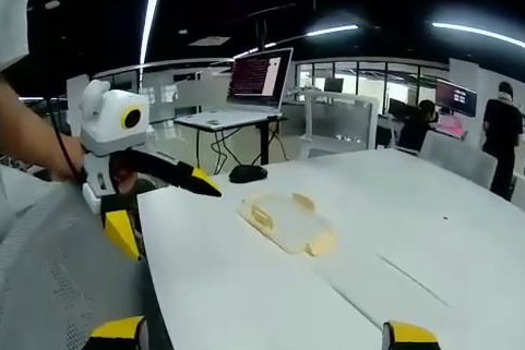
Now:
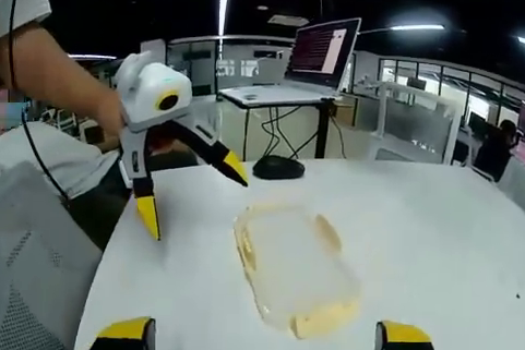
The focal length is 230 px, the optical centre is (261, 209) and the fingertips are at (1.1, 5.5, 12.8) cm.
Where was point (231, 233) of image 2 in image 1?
[239, 218]
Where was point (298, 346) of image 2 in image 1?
[315, 260]
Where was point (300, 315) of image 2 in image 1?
[310, 242]
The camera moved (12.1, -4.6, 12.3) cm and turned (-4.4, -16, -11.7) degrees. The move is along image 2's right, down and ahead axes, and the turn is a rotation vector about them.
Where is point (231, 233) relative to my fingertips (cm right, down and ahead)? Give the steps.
Same point in image 1: (239, 218)
Lens distortion: small
Corrected for the turn = (239, 218) rotated by (4.4, 16, 11.7) degrees = (304, 202)
Disparity in x = 304 - 231 = 73 px
Pixels from centre = 304 - 261 = 43 px
Depth = (focal length × move right - pixels from centre × move ahead) / disparity = (230 × 12.1 - 43 × 12.3) / 73 = (2783 - 528.9) / 73 = 2254.1 / 73 = 30.9 cm
Right of the camera = (x - centre x) × depth / focal length = (231 - 261) × 30.9 / 230 = -4.0 cm
Down from the camera = (y - centre y) × depth / focal length = (233 - 209) × 30.9 / 230 = 3.2 cm
From the fingertips = (right, down, depth) - fingertips = (-4.0, 3.2, 30.9) - (1.1, 5.5, 12.8) = (-5.1, -2.3, 18.1) cm
Between the fingers? no
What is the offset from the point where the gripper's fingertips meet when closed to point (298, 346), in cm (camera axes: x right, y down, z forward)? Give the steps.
Same point in image 1: (315, 260)
Lens distortion: too large to triangulate
Depth ≈ 17.5 cm
Right of the camera ≈ 3.3 cm
Down from the camera ≈ 12.0 cm
From the fingertips = (right, down, depth) - fingertips = (3.3, 12.0, 17.5) - (1.1, 5.5, 12.8) = (2.2, 6.5, 4.7) cm
Between the fingers? no
